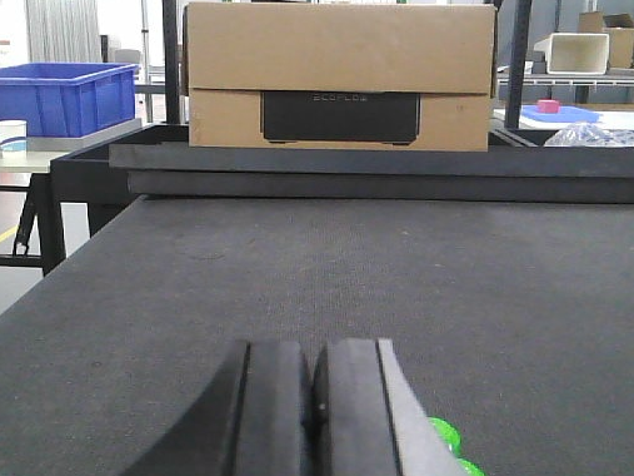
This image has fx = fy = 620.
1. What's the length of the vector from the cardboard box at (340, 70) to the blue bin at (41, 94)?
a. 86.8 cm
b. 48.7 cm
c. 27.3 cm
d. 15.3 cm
a
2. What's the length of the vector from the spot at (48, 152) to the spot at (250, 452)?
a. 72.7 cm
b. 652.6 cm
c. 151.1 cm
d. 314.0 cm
c
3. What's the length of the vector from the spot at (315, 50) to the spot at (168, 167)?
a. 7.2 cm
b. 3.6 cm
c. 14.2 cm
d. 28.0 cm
d
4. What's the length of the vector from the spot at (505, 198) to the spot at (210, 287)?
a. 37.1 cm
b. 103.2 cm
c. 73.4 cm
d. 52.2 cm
d
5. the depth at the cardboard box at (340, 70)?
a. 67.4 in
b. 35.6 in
b
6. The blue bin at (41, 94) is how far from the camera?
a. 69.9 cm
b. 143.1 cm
b
